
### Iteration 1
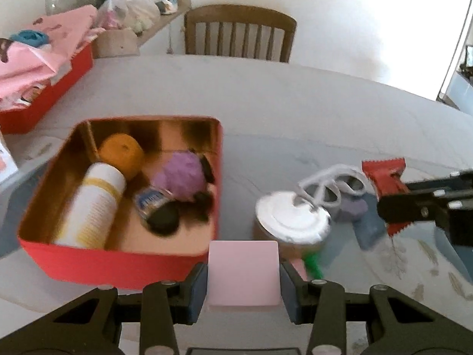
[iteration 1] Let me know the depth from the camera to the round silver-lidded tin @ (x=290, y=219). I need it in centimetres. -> 26.7

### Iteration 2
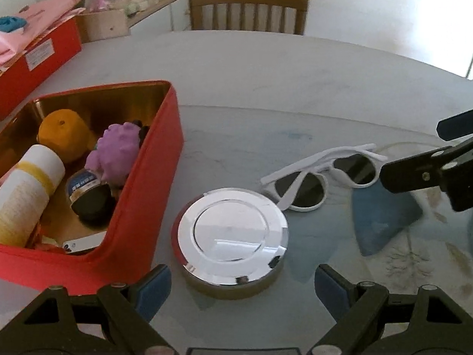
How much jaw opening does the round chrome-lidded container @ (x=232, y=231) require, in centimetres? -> 7.3
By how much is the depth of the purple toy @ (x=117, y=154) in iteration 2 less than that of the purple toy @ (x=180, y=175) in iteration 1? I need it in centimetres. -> 7.5
